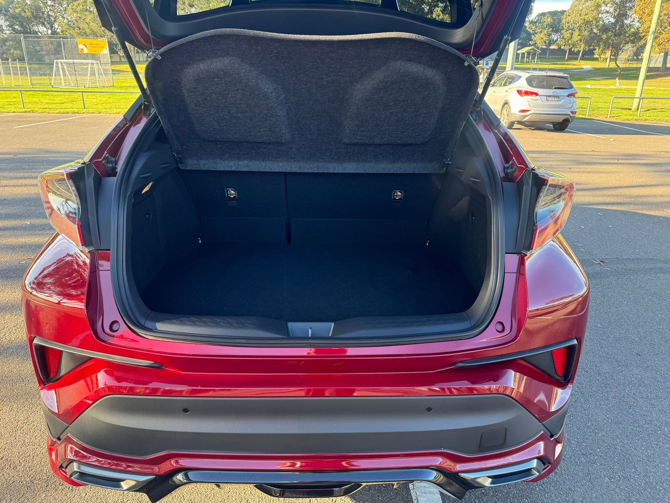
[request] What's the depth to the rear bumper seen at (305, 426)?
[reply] 1.73 metres.
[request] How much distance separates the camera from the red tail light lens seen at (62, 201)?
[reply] 1.84 metres.
